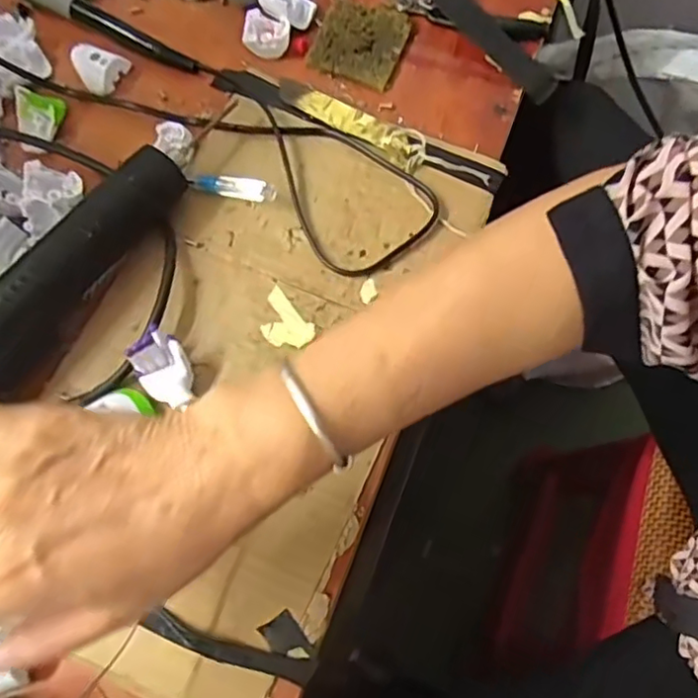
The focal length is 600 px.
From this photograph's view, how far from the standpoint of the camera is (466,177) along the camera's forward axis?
1.294ft

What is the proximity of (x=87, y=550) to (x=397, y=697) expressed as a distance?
10.84 inches

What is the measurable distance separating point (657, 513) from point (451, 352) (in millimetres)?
362

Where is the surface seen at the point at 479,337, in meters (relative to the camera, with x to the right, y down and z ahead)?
(0.057, -0.004, 0.251)

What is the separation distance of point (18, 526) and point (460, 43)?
0.400 metres

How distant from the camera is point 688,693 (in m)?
0.344

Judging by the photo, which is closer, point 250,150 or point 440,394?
point 440,394

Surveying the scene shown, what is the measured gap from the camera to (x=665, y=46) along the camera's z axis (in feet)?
1.671

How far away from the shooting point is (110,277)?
39.9 centimetres

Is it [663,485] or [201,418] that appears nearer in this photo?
[201,418]

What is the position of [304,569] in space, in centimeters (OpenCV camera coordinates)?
(-2.2, 12.1, 32.3)

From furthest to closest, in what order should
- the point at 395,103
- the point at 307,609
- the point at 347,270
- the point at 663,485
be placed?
the point at 663,485
the point at 395,103
the point at 347,270
the point at 307,609

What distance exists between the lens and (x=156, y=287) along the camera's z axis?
1.286 feet

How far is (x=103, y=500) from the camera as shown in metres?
0.225

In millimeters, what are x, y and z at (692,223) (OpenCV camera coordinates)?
(135, -48, 223)

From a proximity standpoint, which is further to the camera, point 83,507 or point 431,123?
point 431,123

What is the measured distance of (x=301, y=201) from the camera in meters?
0.401

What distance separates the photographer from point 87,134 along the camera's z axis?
440 millimetres

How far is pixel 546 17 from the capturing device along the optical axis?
0.442 meters

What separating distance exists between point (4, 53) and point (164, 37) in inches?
4.06

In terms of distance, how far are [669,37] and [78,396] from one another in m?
0.532

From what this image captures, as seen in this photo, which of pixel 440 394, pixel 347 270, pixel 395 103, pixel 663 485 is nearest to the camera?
pixel 440 394
